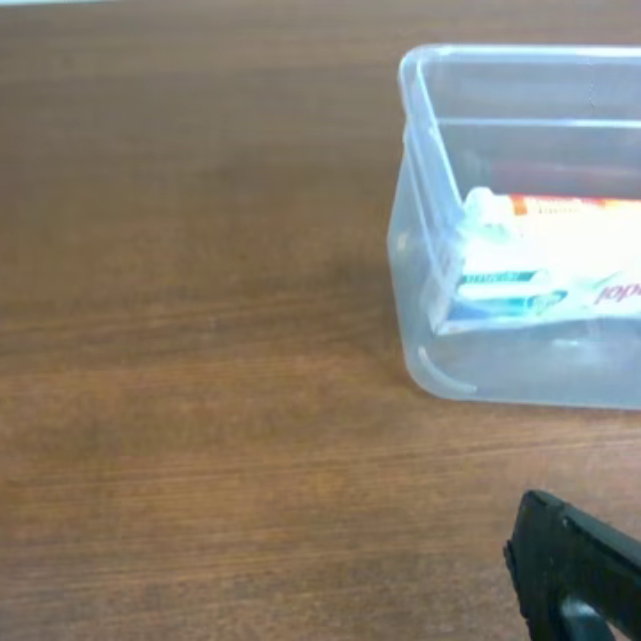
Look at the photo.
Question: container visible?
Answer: Yes

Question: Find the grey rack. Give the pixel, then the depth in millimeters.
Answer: No grey rack visible

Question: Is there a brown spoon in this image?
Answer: No

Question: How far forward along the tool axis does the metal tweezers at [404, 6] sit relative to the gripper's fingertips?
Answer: Not in view

